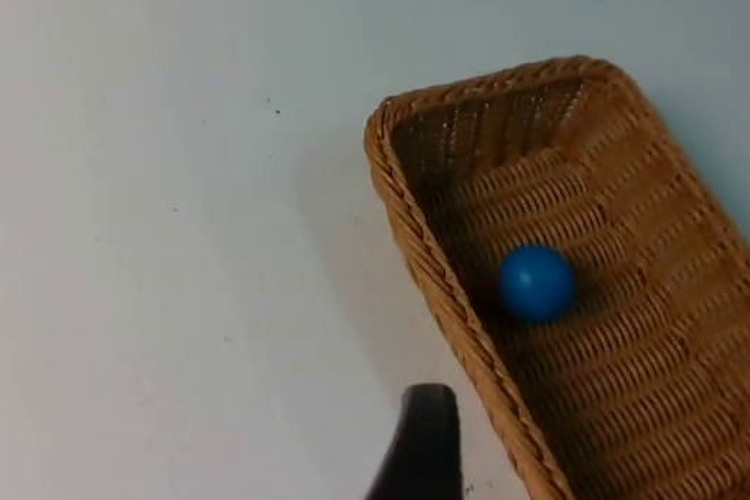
To place the basket @ [680, 400] at the blue ball, the robot would have to move it horizontally to the left in the image.
In this shot, the vertical image direction of the basket @ [680, 400] with respect to the blue ball is down.
